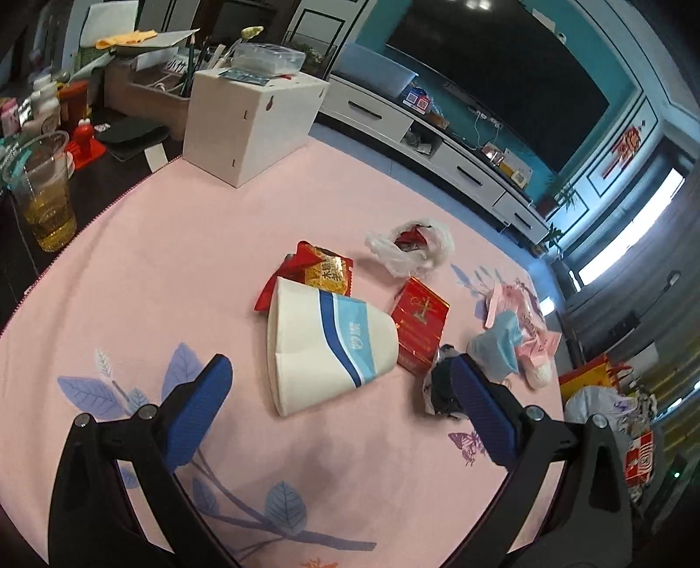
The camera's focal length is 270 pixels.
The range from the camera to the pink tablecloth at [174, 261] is 19 centimetres.
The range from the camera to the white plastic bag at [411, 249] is 28 centimetres.
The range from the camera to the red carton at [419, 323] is 24 centimetres.
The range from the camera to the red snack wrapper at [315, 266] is 22 centimetres.
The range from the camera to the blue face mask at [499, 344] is 24 centimetres.
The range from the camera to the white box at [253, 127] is 22 centimetres.
